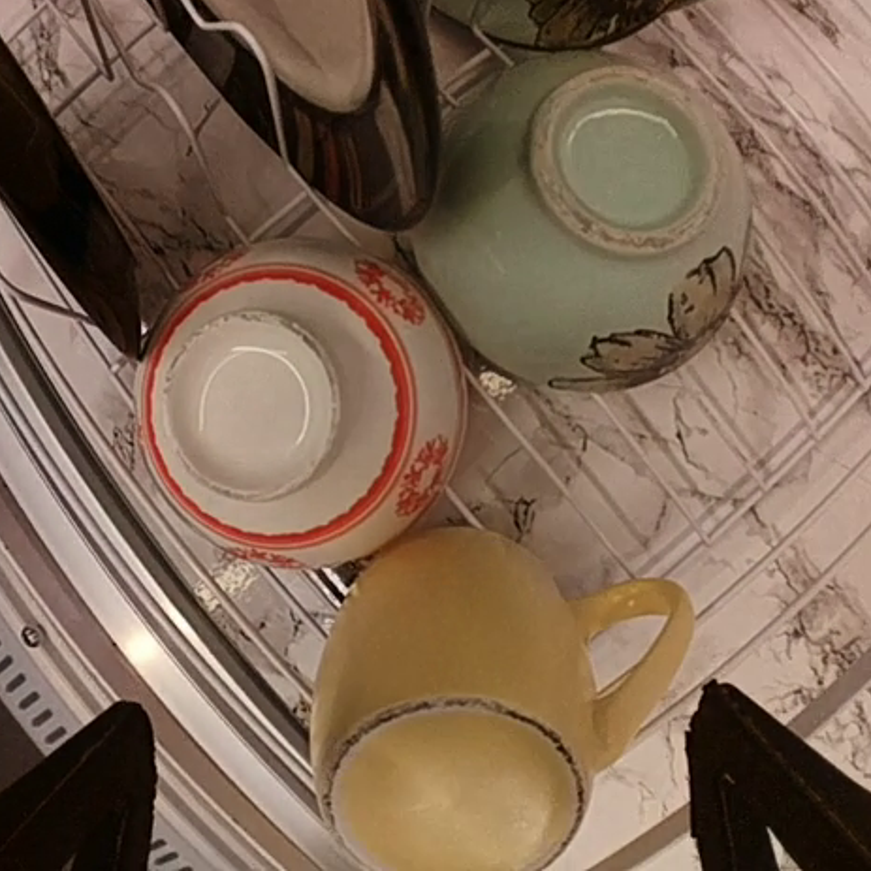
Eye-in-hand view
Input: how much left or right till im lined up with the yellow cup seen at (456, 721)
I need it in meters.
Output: 0.007 to the right
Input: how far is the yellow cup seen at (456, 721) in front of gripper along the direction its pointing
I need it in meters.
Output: 0.016
